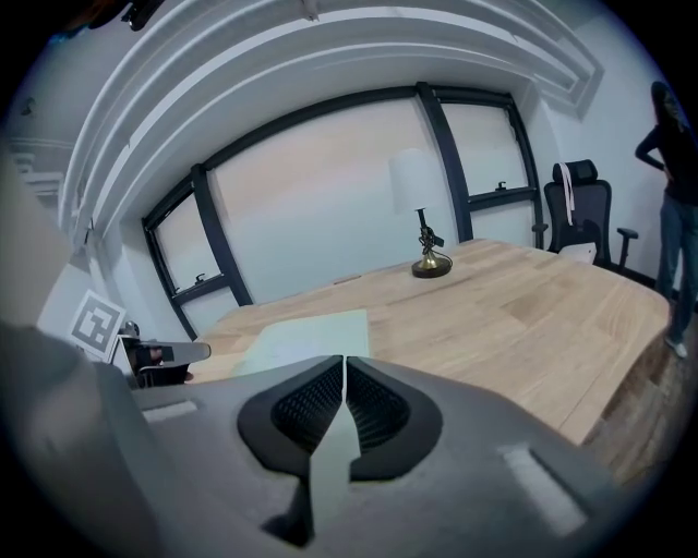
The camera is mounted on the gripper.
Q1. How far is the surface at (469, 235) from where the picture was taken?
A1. 35.7 in

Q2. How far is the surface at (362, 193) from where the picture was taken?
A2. 35.8 in

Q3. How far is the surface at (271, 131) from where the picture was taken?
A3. 30.4 in

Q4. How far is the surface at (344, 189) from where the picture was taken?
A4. 35.6 in

